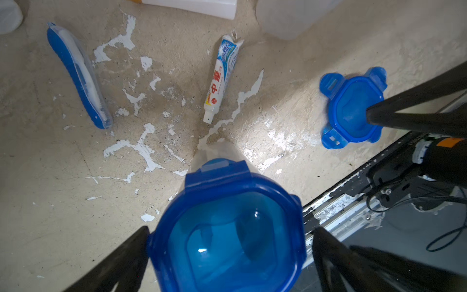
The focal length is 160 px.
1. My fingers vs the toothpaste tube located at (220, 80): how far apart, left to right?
left by 1.4 centimeters
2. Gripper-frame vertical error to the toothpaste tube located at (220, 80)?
up by 6.3 centimeters
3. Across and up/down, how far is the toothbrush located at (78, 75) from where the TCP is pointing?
left by 16.5 centimeters and up by 7.0 centimeters
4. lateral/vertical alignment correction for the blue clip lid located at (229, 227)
left by 0.1 centimeters and up by 1.4 centimeters
